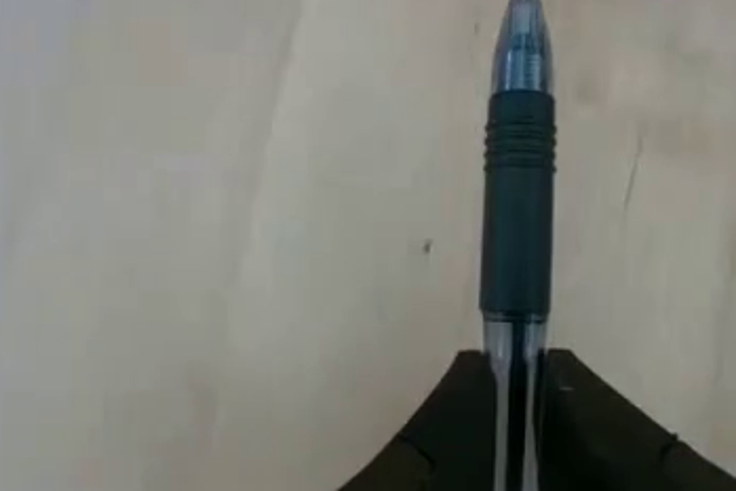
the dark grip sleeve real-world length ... 3.5 centimetres
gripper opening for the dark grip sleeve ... 1.0 centimetres
